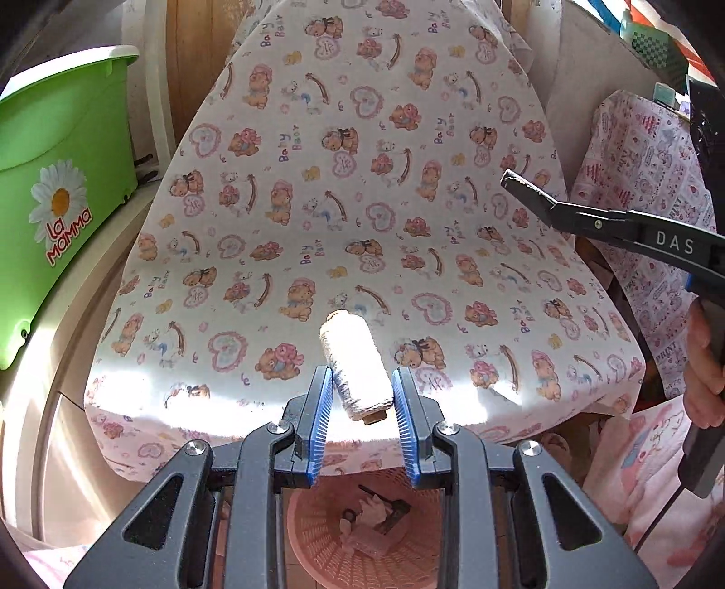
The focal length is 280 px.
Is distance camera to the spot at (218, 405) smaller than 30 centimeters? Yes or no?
yes
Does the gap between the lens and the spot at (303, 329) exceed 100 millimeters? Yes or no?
yes
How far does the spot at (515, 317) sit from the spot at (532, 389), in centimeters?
7.4 centimeters
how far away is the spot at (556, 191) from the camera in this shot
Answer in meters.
0.300 meters
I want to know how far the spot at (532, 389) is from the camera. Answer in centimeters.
17.6 centimeters
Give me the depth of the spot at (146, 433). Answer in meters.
0.151 meters
